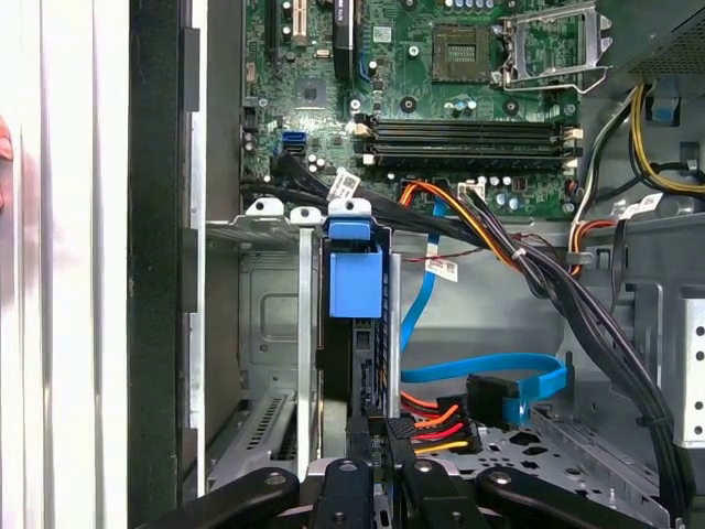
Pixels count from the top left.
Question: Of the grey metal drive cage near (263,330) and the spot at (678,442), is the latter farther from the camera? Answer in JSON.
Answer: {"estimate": false}

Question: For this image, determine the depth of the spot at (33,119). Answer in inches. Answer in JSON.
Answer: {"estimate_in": 13.2}

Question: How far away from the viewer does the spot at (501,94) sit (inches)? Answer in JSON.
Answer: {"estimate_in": 12.6}

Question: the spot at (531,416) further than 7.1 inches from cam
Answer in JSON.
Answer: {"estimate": true}

